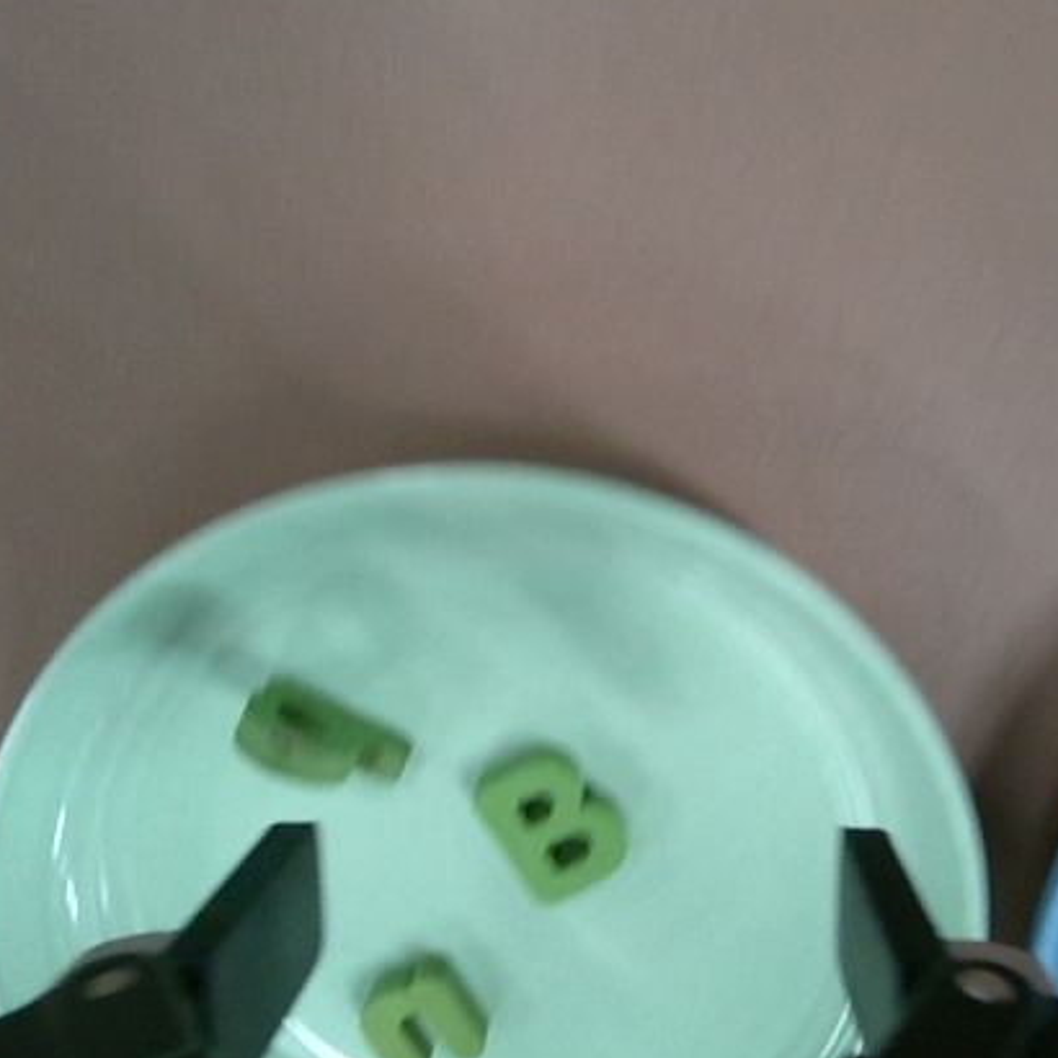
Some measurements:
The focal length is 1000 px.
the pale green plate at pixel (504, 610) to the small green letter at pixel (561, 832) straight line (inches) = 2
